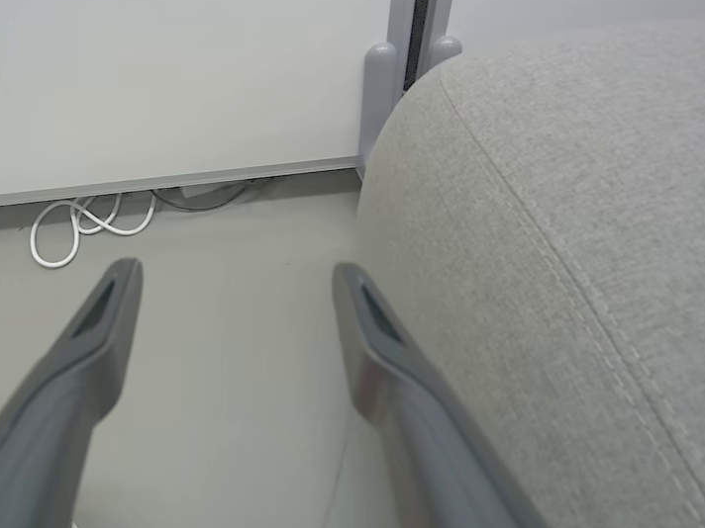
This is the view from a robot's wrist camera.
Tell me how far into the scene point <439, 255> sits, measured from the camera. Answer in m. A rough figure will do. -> It's roughly 0.27 metres from the lens.
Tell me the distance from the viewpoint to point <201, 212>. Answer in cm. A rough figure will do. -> Looks like 73 centimetres.
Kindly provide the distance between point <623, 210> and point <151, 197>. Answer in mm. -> approx 692 millimetres
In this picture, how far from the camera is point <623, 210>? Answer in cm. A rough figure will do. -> The camera is 22 centimetres from point <623, 210>.
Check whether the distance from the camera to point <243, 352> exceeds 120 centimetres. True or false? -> False
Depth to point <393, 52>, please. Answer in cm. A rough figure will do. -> About 61 centimetres from the camera.
